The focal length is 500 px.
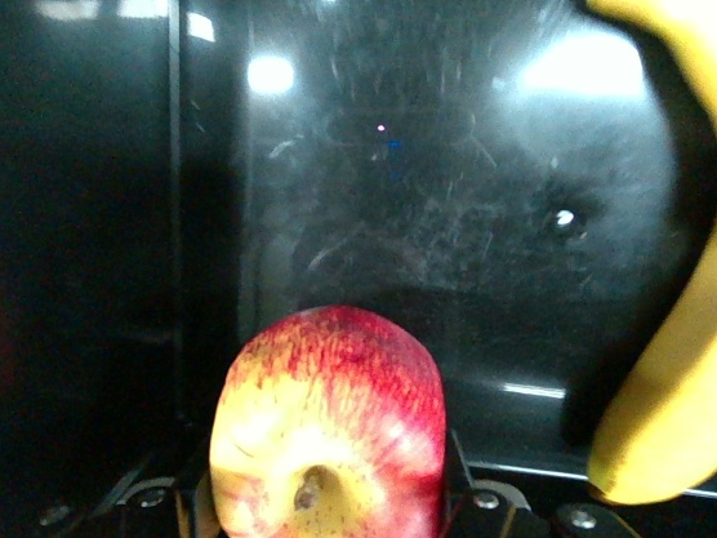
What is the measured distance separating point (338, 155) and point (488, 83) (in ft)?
0.195

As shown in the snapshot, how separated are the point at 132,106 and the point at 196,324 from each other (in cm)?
9.1

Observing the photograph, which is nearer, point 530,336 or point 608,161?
point 608,161

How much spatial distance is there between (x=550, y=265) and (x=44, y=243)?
6.64 inches

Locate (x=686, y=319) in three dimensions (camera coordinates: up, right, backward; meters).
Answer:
(-0.018, 0.115, -0.172)

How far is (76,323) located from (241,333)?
0.236 feet

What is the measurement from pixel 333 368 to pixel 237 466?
34mm

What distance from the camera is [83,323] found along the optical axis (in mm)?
156

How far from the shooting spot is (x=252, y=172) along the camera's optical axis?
0.195 meters

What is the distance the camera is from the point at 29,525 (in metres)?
0.101

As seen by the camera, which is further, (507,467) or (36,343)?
(507,467)

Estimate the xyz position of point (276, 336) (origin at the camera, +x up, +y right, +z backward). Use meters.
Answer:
(-0.018, -0.022, -0.136)

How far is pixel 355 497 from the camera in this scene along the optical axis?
122 millimetres

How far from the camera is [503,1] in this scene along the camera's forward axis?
0.558 ft

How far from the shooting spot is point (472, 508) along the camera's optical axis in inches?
4.37

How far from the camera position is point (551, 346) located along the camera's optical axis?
0.201 metres

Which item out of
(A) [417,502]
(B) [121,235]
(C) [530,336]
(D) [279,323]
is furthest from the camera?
(C) [530,336]

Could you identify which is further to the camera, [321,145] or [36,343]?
[321,145]

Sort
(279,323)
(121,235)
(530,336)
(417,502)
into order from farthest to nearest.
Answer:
(530,336)
(121,235)
(279,323)
(417,502)

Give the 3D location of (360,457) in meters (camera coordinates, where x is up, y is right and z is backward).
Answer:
(-0.046, 0.000, -0.120)

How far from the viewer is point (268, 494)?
122mm

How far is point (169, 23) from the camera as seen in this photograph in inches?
7.16

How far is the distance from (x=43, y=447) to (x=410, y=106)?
0.527 feet
